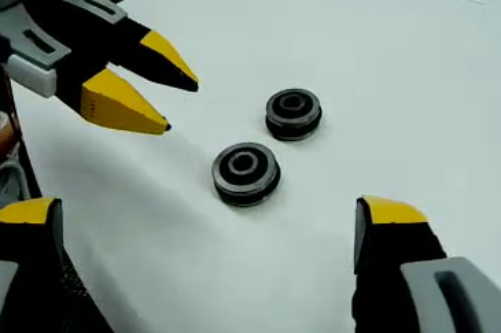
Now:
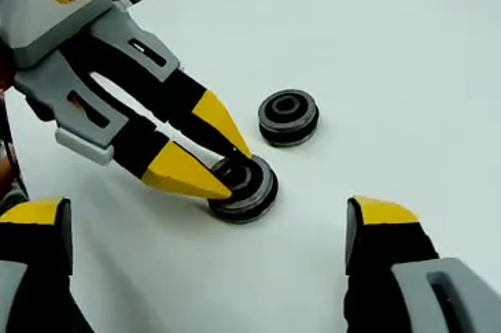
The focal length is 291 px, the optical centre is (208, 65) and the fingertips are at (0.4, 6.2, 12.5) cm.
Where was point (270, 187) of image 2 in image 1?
[273, 176]
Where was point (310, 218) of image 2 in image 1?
[312, 209]
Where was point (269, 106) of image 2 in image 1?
[277, 102]
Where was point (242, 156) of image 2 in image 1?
[250, 145]
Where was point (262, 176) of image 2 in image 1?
[267, 164]
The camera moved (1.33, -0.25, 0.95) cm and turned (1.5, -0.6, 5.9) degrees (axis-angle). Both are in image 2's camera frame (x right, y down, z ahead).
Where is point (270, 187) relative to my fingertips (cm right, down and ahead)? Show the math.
Match in image 1: (273, 176)
Lens distortion: too large to triangulate
Depth: about 14.9 cm
Right of the camera: about 3.4 cm
Down from the camera: about 6.8 cm
From the fingertips = (right, down, depth) - fingertips = (3.4, 6.8, 14.9) - (0.4, 6.2, 12.5) = (3.0, 0.6, 2.4) cm
Would closing now pinch that exact spot? no
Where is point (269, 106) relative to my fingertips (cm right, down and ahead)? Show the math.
Match in image 1: (277, 102)
Lens distortion: small
With the camera's turn undone = (277, 102) rotated by (-1.5, 0.6, -5.9) degrees = (284, 102)
Shift in x = 284 - 269 = 15 px
Pixels from centre = 284 - 208 = 76 px
Depth = (focal length * move right - pixels from centre * move ahead) / shift = (291 * 1.33 - 76 * 0.95) / 15 = (387.03 - 72.2) / 15 = 314.83 / 15 = 21.0 cm
Right of the camera = (x - centre x) * depth / focal length = (269 - 208) * 21.0 / 291 = 4.4 cm
Down from the camera = (y - centre y) * depth / focal length = (106 - 65) * 21.0 / 291 = 3.0 cm
From the fingertips = (right, down, depth) - fingertips = (4.4, 3.0, 21.0) - (0.4, 6.2, 12.5) = (4.0, -3.2, 8.5) cm
Would closing now pinch that exact spot? no
